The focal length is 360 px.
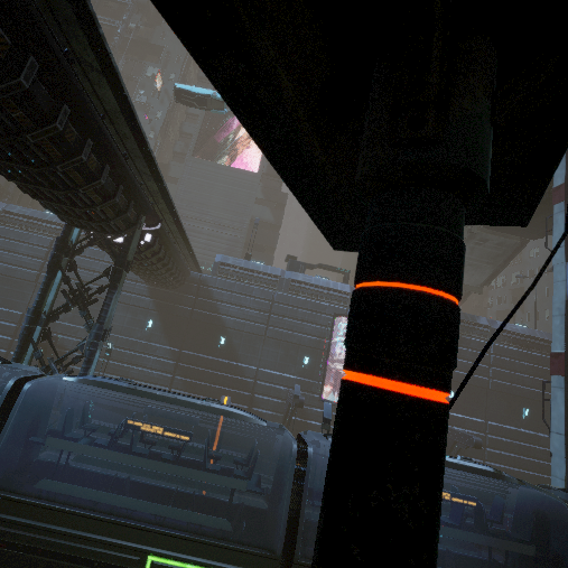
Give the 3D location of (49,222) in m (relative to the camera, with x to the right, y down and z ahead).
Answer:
(-19.04, -5.02, 27.69)

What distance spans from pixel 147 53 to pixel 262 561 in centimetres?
5650

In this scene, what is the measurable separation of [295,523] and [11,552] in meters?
7.19

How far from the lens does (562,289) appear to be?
18762 mm

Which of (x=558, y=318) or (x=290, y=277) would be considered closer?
(x=558, y=318)

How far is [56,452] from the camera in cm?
1309

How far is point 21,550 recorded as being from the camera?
9116 mm

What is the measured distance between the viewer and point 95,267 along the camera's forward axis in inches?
1069

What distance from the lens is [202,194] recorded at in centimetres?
4080

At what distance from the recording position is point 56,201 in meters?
10.7

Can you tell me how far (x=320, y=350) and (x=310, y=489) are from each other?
16.8 m

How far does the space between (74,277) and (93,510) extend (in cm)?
2112

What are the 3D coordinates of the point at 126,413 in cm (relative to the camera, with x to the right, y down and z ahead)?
(-1144, 927, 2604)

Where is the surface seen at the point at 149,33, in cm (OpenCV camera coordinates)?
(-1839, -3427, 4522)

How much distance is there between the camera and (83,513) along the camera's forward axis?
9.39 meters

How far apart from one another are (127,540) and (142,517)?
2168mm

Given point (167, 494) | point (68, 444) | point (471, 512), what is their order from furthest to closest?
point (471, 512) > point (167, 494) > point (68, 444)

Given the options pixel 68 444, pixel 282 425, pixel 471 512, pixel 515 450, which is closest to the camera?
pixel 68 444

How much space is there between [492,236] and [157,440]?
29987mm

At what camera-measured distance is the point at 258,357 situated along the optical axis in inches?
1102

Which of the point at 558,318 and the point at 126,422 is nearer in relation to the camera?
the point at 126,422

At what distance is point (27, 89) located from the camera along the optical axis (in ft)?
20.3

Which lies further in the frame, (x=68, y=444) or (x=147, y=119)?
(x=147, y=119)
